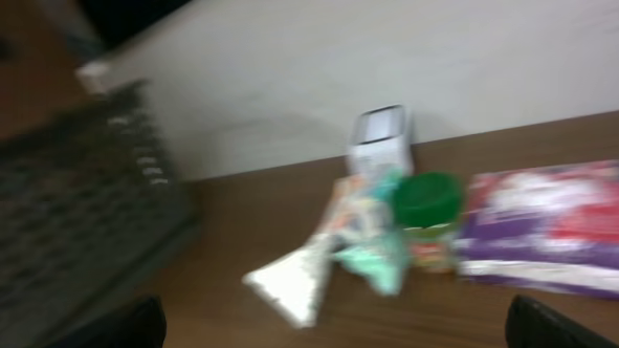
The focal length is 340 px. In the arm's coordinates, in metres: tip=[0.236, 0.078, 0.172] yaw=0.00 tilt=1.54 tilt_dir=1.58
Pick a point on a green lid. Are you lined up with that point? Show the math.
Green lid: pixel (426, 202)
Where the gripper would land if it went straight down: below the picture
Offset right in the picture ≈ 0.052 m
Offset up in the picture ≈ 0.199 m
Picture right, in the arm's axes = (cos(yaw), sin(yaw)) = (cos(0.00), sin(0.00)) = (1.000, 0.000)
Picture up, in the arm's axes = (-sin(yaw), cos(yaw)) = (0.000, 1.000)
Move = offset right × picture right + offset up × picture up = 0.052 × (1.000, 0.000) + 0.199 × (0.000, 1.000) = (0.052, 0.199) m
Target = tip + move = (0.236, 0.078) + (0.052, 0.199) = (0.288, 0.277) m
Distance to move = √(0.052² + 0.199²) = 0.206 m
Lined up (within 0.02 m)? 0.206 ≥ 0.02, so no
